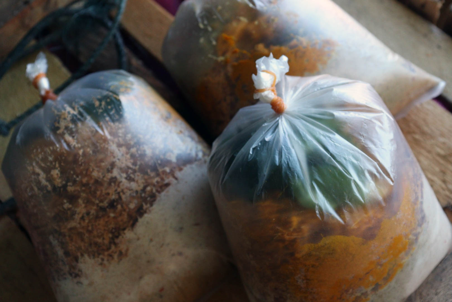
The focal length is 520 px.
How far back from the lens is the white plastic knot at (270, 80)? 29.6 cm
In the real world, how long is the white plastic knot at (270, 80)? 3.2 cm
